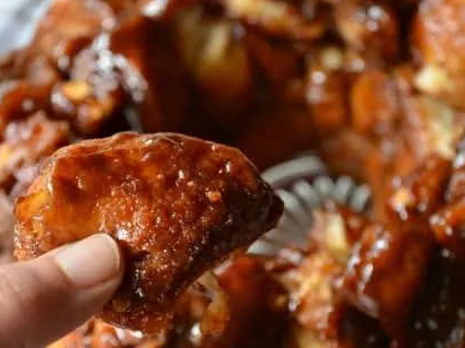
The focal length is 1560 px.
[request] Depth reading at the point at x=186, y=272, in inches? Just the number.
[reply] 13.3
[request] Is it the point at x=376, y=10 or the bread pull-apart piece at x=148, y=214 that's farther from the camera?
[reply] point at x=376, y=10
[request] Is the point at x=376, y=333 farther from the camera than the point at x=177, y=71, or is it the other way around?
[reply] point at x=177, y=71
